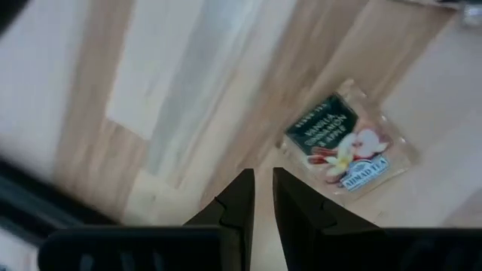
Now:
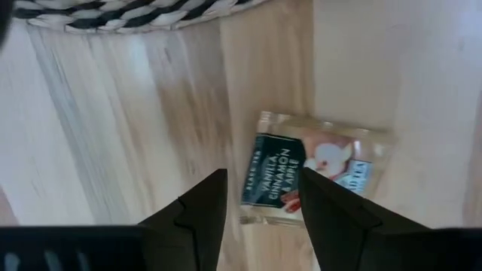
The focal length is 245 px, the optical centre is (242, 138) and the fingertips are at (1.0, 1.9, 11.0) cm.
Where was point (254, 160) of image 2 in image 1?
[317, 109]
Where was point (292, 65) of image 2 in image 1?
[394, 61]
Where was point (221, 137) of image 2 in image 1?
[306, 78]
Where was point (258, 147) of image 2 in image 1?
[327, 102]
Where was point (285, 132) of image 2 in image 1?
[353, 104]
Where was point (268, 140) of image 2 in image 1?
[338, 102]
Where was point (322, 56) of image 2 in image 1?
[418, 70]
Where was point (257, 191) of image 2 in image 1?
[301, 132]
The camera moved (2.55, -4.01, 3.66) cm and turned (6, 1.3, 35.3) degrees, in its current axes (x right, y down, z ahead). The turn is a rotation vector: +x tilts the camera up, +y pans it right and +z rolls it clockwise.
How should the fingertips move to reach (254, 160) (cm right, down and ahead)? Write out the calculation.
In image 1: (317, 109)
Lens distortion: small
Without the rotation = (317, 109) rotated by (-6, -1.3, -35.3) degrees = (288, 98)
Shift in y = 98 - 160 = -62 px
Pixels from centre = 98 - 138 = -40 px
Depth = (focal length * move down - pixels from centre * move ahead) / shift = (245 * (-4.01) - (-40) * 3.66) / (-62) = (-982.45 - (-146.4)) / (-62) = -836.05 / (-62) = 13.5 cm
Right of the camera = (x - centre x) * depth / focal length = (254 - 242) * 13.5 / 245 = 0.7 cm
Down from the camera = (y - centre y) * depth / focal length = (160 - 138) * 13.5 / 245 = 1.2 cm
From the fingertips = (right, down, depth) - fingertips = (0.7, 1.2, 13.5) - (1.0, 1.9, 11.0) = (-0.3, -0.7, 2.5) cm
Would the fingertips close on that exact spot? no
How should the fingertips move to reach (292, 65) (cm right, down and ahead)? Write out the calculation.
In image 1: (394, 61)
Lens distortion: small
Without the rotation = (394, 61) rotated by (-6, -1.3, -35.3) degrees = (320, 20)
Shift in y = 20 - 65 = -45 px
Pixels from centre = 20 - 138 = -118 px
Depth = (focal length * move down - pixels from centre * move ahead) / shift = (245 * (-4.01) - (-118) * 3.66) / (-45) = (-982.45 - (-431.88)) / (-45) = -550.57 / (-45) = 12.2 cm
Right of the camera = (x - centre x) * depth / focal length = (292 - 242) * 12.2 / 245 = 2.5 cm
Down from the camera = (y - centre y) * depth / focal length = (65 - 138) * 12.2 / 245 = -3.6 cm
From the fingertips = (right, down, depth) - fingertips = (2.5, -3.6, 12.2) - (1.0, 1.9, 11.0) = (1.5, -5.5, 1.2) cm
Would the fingertips close on that exact spot? no
